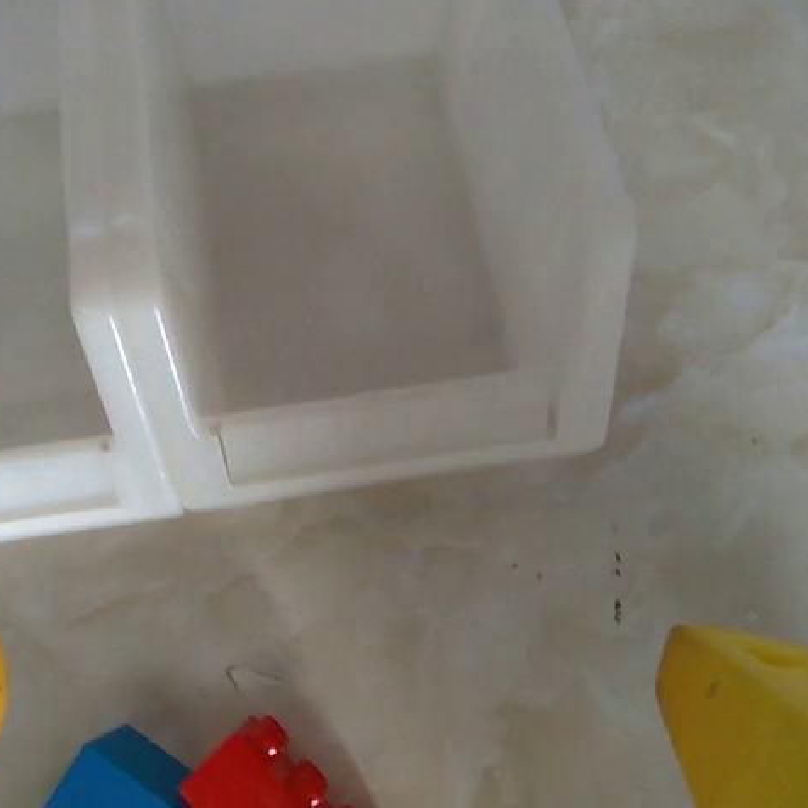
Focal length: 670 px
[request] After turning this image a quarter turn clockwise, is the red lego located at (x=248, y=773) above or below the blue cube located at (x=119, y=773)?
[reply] below
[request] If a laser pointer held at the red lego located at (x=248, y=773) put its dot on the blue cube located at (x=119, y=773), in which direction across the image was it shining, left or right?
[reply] left
